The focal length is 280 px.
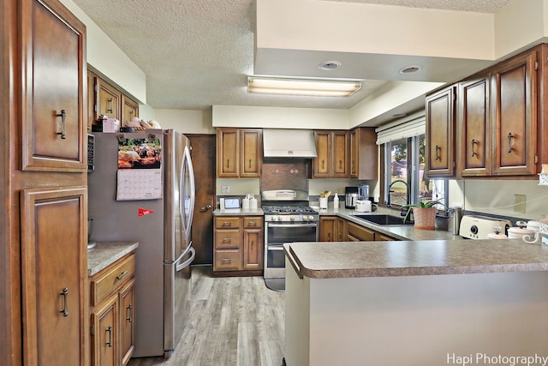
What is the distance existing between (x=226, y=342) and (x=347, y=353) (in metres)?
1.33

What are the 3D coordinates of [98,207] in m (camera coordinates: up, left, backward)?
(-0.18, 1.24, -1.99)

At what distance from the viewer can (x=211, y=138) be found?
14.5 feet

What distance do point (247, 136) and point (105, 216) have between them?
2.41 metres

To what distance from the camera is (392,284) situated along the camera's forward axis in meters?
1.32

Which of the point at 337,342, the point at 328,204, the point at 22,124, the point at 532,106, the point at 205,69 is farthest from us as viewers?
the point at 328,204

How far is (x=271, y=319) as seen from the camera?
8.74 feet

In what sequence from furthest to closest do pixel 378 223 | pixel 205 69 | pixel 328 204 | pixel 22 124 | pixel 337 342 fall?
pixel 328 204, pixel 378 223, pixel 205 69, pixel 337 342, pixel 22 124

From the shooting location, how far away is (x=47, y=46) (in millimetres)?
1000

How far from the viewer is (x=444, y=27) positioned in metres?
1.73

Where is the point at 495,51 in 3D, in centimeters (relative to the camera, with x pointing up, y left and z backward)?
(81, -137, -174)

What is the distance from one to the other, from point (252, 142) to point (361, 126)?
158cm

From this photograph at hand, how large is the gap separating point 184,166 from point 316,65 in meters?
1.29

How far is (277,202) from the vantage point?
4414 mm

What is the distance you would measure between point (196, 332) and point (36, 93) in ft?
7.16

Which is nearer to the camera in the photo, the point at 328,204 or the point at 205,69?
the point at 205,69

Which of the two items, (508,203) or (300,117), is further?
(300,117)

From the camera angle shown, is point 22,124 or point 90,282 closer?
point 22,124

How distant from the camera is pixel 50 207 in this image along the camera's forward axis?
1032 millimetres

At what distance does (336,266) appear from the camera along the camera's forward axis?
1177 mm

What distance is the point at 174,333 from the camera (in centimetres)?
212

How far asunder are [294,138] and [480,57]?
8.51 ft

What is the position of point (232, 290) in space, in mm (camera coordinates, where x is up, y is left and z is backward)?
(-1286, 499, -3391)
